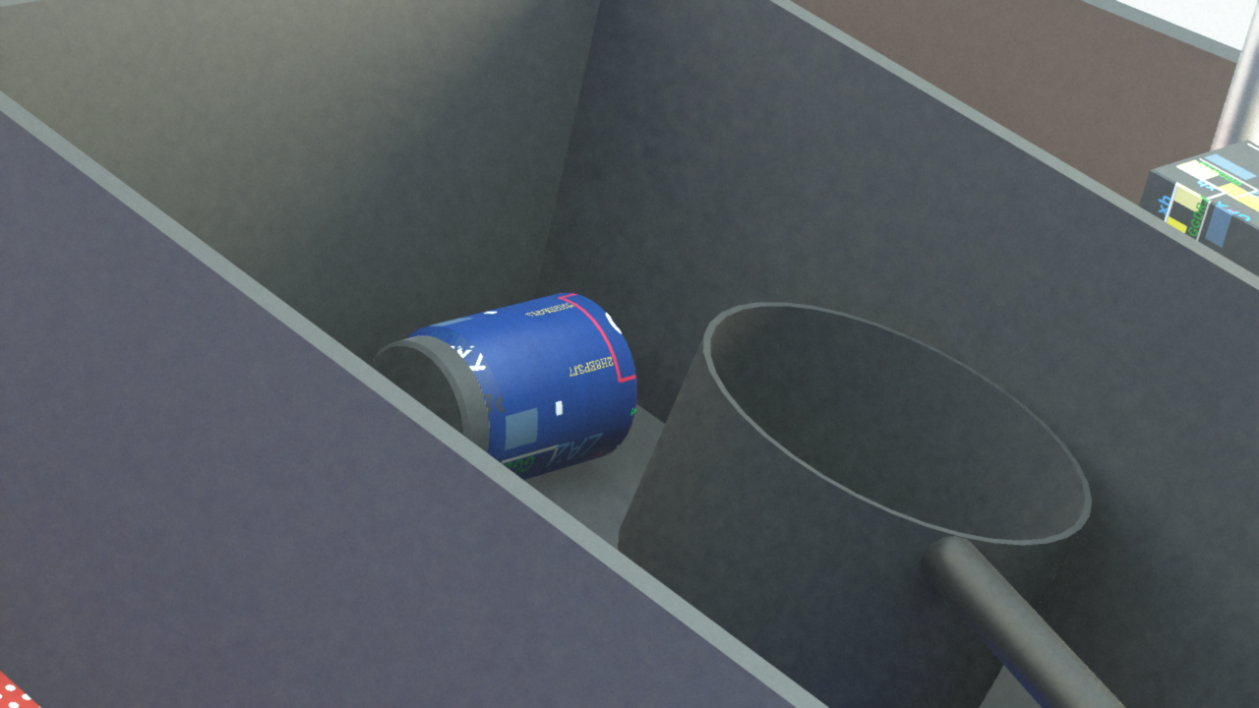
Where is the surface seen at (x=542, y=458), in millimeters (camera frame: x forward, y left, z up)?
(1573, 38, -45)

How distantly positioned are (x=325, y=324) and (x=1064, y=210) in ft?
1.155

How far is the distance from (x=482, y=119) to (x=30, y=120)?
0.349 meters

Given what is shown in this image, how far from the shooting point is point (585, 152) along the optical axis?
1685mm

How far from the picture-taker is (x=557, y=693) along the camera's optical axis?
116.8cm

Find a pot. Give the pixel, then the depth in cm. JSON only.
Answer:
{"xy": [843, 553], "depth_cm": 138.1}

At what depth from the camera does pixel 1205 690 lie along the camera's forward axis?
58.33 inches

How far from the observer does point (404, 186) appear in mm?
1627

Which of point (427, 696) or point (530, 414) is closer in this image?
point (427, 696)

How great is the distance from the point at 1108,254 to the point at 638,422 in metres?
0.289

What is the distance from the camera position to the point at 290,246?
5.227ft

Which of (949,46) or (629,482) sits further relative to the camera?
(949,46)

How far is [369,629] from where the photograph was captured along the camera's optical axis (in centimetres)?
123.2

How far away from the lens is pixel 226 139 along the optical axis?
5.028ft

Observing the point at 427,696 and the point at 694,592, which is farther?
the point at 694,592

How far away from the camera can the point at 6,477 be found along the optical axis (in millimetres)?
1375

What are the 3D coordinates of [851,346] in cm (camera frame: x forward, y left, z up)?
(152.4, -9.3, 0.3)

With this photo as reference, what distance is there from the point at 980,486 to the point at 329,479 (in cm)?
38.4
